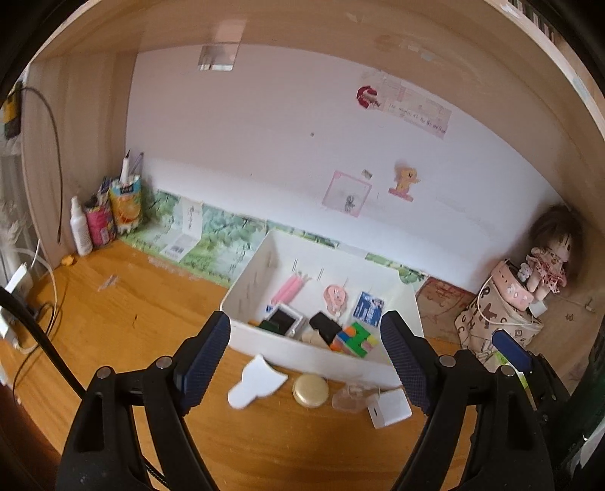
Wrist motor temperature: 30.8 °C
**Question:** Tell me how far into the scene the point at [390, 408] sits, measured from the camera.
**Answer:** 267 mm

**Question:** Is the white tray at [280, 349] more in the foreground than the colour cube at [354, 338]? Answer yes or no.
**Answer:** yes

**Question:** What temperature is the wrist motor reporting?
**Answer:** 30.8 °C

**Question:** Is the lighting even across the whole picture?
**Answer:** No, the middle is bright while the edges and corners are much darker.

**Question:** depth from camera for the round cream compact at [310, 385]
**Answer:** 294 mm

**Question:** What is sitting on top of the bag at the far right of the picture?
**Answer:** A doll with brown hair

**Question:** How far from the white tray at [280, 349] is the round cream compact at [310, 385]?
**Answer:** 74 mm

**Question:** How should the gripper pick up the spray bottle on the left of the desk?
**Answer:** Grip its body gently, keeping it upright

